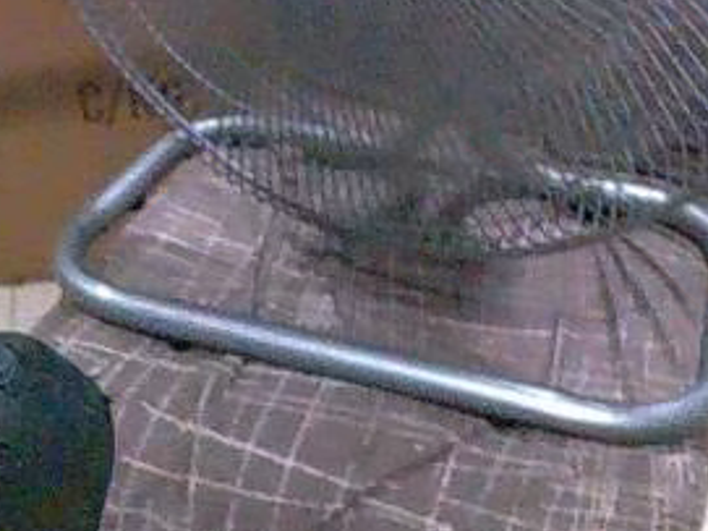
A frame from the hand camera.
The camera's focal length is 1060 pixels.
From the viewpoint of this photo, the brown checked cushion @ column 403, row 506 is 51.0 cm away.
Comparing point column 411, row 268 and point column 615, row 71, the smaller distance from the camera belongs to point column 615, row 71.
Measured from the camera, point column 623, row 312 sits behind point column 385, row 3 by 14.0 cm.
Between point column 165, row 307 and point column 492, row 498, the one closer to the camera is point column 492, row 498.
The distance separating the brown checked cushion @ column 403, row 506 and point column 615, row 71 is roughly 22.3 cm.
From the viewpoint of this photo, point column 291, row 464 is 52.8 cm away.
